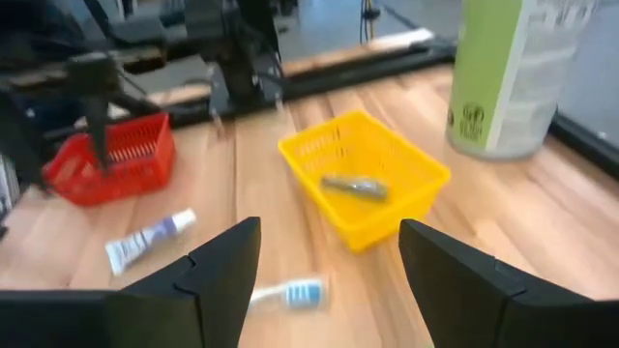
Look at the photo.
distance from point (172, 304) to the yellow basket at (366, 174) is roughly 34.3 centimeters
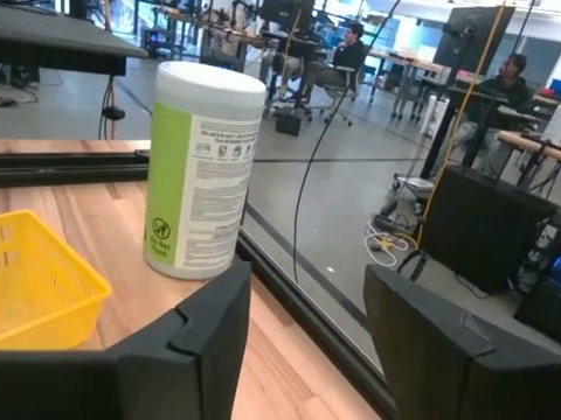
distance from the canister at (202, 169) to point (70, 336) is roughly 17.6 centimeters
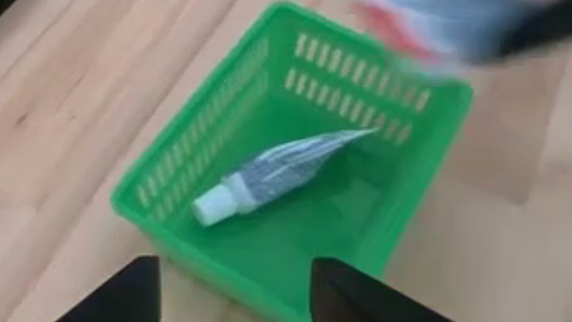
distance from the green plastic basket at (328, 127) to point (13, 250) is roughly 18.7 centimeters
